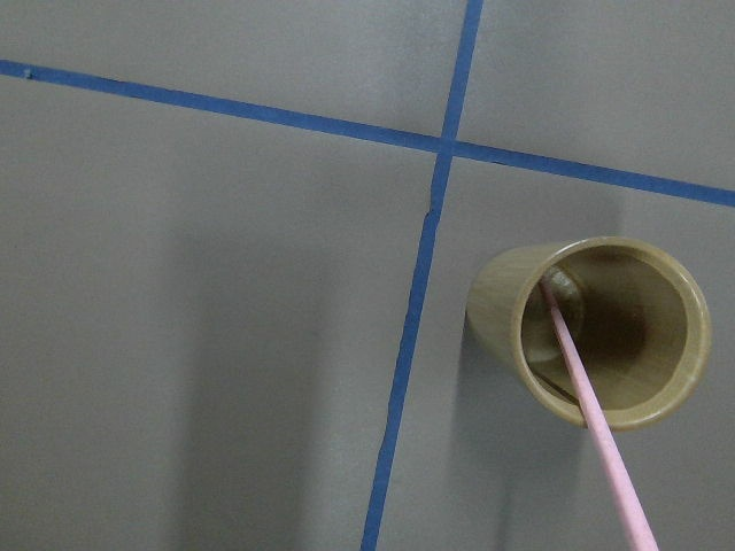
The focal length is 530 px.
- pixel of the tan cup: (500, 311)
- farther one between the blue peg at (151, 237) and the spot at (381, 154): Blue peg not visible
